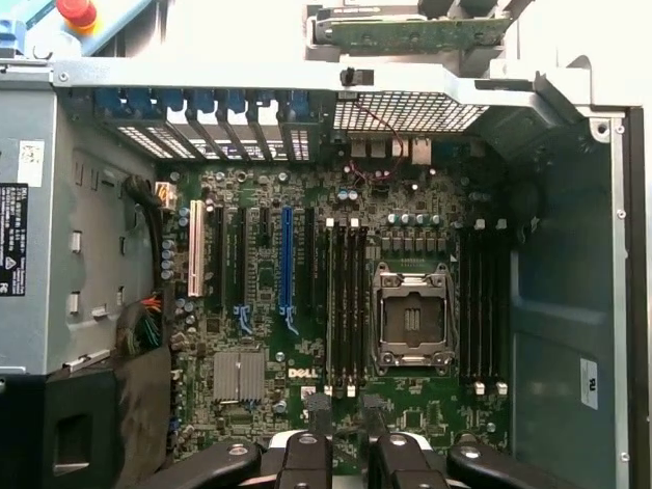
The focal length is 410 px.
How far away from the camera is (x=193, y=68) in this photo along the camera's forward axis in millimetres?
237

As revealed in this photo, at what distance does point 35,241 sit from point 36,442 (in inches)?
4.45

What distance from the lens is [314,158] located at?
369 millimetres

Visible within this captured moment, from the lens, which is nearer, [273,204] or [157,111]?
[157,111]

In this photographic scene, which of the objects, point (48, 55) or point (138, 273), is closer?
point (48, 55)

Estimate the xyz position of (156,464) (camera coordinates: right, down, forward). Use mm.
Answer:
(-138, 179, 326)

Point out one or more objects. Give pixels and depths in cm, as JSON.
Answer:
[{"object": "ram", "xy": [409, 33], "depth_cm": 35.2}]

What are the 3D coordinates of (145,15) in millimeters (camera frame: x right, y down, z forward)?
(-179, -227, 403)

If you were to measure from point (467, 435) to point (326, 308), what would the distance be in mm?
177

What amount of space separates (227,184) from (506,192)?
26.5 cm

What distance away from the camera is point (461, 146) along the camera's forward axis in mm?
385

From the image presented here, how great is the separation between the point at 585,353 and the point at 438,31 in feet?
0.913

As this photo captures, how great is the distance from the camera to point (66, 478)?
232 mm

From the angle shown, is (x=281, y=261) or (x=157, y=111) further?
(x=281, y=261)

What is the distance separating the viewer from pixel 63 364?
245 mm

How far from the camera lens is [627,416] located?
23.2cm

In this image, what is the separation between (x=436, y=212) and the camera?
388 mm

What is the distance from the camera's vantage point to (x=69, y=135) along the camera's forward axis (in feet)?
0.816
